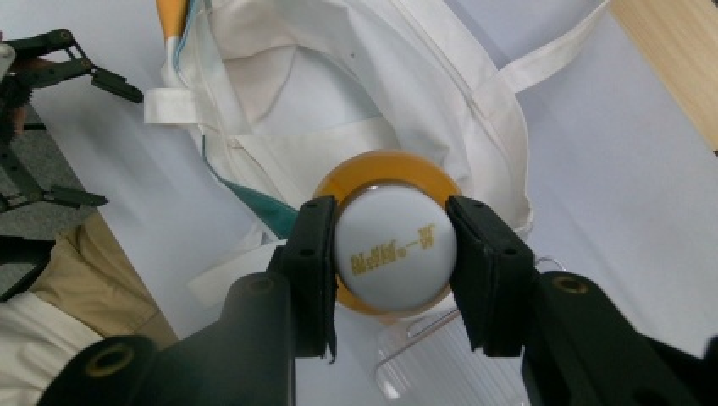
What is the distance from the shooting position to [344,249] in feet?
0.287

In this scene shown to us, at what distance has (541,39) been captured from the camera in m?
0.329

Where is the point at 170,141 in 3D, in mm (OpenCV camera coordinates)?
(-178, -59, 347)

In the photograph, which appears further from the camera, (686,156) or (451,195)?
(686,156)

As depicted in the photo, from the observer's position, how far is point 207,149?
0.247 meters

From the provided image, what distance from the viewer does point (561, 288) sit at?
68mm

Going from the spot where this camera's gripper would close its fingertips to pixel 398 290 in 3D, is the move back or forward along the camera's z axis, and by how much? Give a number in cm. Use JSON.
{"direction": "back", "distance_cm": 2.4}

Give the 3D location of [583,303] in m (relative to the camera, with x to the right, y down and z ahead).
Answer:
(0.040, 0.018, 0.064)

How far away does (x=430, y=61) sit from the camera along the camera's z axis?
0.272m

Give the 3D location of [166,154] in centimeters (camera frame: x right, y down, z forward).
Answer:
(-18.1, -4.7, 34.7)

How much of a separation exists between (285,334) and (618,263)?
1.187 ft

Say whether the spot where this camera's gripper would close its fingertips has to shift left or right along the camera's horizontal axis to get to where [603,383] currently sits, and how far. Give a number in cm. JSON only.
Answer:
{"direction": "right", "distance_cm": 2.3}

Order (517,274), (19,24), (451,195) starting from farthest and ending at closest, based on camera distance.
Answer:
1. (19,24)
2. (451,195)
3. (517,274)

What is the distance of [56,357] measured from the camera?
0.399 m

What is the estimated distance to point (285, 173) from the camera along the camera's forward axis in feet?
1.004

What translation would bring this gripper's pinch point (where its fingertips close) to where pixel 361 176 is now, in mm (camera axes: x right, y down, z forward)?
(-8, -17, 3)

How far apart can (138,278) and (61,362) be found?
4.49 inches

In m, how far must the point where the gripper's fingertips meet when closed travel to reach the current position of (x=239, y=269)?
0.160

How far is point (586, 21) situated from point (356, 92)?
18.9 cm

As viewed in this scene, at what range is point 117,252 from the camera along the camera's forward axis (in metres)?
0.425

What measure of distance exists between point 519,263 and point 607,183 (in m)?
0.317

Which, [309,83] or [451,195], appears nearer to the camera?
[451,195]

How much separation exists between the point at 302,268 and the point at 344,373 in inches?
11.69

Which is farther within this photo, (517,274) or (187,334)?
(187,334)

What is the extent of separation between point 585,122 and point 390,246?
0.321 metres

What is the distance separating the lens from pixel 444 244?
0.089 metres

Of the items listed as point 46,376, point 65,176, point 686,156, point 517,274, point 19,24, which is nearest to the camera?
point 517,274
